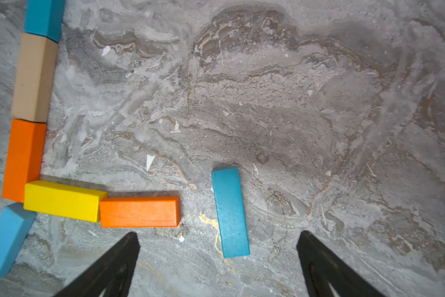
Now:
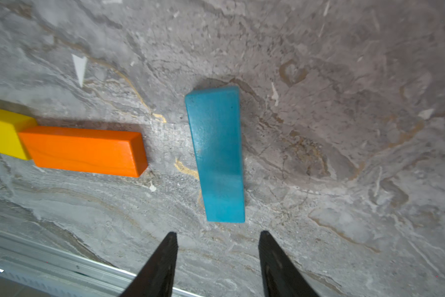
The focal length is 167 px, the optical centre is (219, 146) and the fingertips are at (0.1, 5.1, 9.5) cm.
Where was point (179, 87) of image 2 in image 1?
[205, 168]
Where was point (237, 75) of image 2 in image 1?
[236, 160]
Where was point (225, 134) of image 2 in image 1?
[233, 192]
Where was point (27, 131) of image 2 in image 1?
[105, 200]
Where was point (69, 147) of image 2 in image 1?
[133, 208]
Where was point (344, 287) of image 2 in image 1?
out of view
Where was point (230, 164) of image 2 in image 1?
[238, 212]
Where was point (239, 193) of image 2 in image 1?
[245, 234]
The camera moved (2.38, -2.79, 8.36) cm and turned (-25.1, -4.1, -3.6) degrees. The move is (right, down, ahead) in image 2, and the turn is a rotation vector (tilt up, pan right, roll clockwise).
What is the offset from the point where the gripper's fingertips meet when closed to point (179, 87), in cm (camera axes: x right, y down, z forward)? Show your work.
Match in image 1: (205, 168)
Lens distortion: small
With the camera's turn undone = (205, 168) rotated by (25.1, 4.1, 3.6) degrees = (218, 93)
Parallax in x = 218 − 179 = 39 px
Pixels from centre = 218 − 219 = -1 px
Depth = (focal length × move right − pixels from centre × move ahead) / parallax = (167 × 2.38 − (-1) × 8.36) / 39 = (397.46 − (-8.36)) / 39 = 405.82 / 39 = 10.4 cm
Right of the camera ≈ -2.5 cm
Down from the camera ≈ -3.4 cm
From the fingertips = (right, down, depth) − fingertips = (-2.5, -3.4, 10.4) − (0.1, 5.1, 9.5) = (-2.6, -8.5, 0.9) cm
Between the fingers? no
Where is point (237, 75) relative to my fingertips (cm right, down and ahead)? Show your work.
Match in image 1: (236, 160)
Lens distortion: small
With the camera's turn undone = (236, 160) rotated by (25.1, 4.1, 3.6) degrees = (251, 86)
Parallax in x = 251 − 237 = 14 px
Pixels from centre = 251 − 219 = 32 px
Depth = (focal length × move right − pixels from centre × move ahead) / parallax = (167 × 2.38 − 32 × 8.36) / 14 = (397.46 − 267.52) / 14 = 129.94 / 14 = 9.3 cm
Right of the camera ≈ 1.0 cm
Down from the camera ≈ -3.7 cm
From the fingertips = (right, down, depth) − fingertips = (1.0, -3.7, 9.3) − (0.1, 5.1, 9.5) = (0.9, -8.8, -0.2) cm
Between the fingers? no
